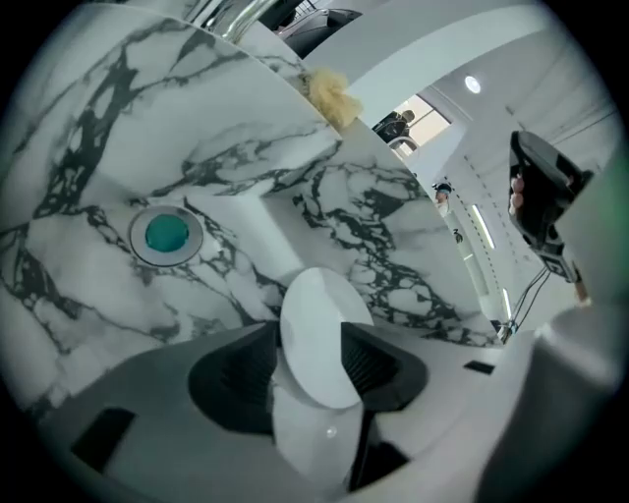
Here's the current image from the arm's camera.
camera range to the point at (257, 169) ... 14.4 cm.
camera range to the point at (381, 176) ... 17.1 cm.
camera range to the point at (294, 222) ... 21.7 cm.
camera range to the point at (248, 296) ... 11.0 cm.
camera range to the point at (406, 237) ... 17.4 cm.
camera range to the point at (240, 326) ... 9.3 cm.
